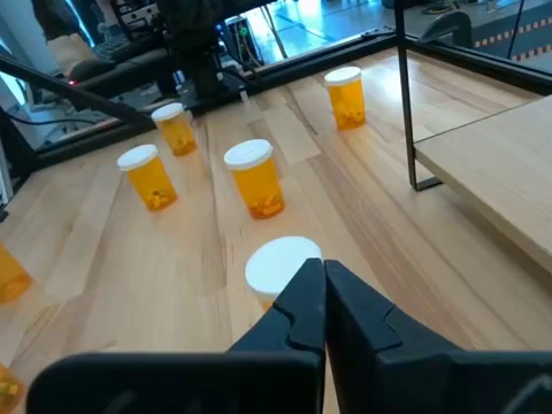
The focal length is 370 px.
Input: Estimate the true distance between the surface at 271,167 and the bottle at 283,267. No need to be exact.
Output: 16cm.
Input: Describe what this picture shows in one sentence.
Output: Several orange pill bottles with white caps stand spread out on a wooden surface in front of a black robot gripper, with a black frame and a light wooden shelf nearby.
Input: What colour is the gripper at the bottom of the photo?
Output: The gripper is black.
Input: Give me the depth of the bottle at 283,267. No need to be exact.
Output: 21cm.
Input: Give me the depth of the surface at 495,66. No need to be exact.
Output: 47cm.
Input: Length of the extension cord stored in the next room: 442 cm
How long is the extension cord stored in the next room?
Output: The extension cord is 442 cm long.
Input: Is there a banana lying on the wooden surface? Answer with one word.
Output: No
